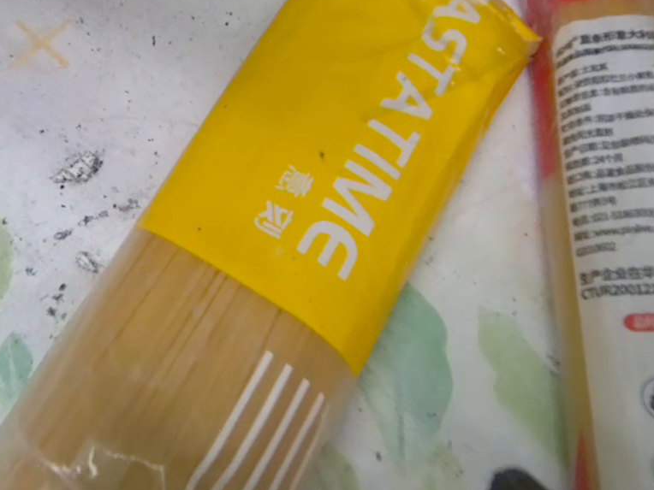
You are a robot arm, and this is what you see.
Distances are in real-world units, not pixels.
How far do you reckon the spot at (127, 374) is from the spot at (222, 333)?
Answer: Around 2.6 cm.
Distance from camera: which is greater, the spot at (5, 229) or the spot at (222, 333)?
Answer: Farther: the spot at (5, 229)
what depth is the spot at (457, 62) at
Answer: Its depth is about 19.6 cm.
How far from the spot at (616, 185) is the spot at (151, 375)?
Answer: Around 14.1 cm, point to point.
Which is farther from the spot the photo was taken from, the spot at (127, 374) or the spot at (398, 176)?
Answer: The spot at (398, 176) is further.
Does the spot at (151, 375) lie farther from the camera than the spot at (616, 185)? True or false?
Answer: false
If you measured straight from the spot at (457, 62) to the spot at (398, 176) with a ruler, what would you get?
Answer: Approximately 4.7 cm.
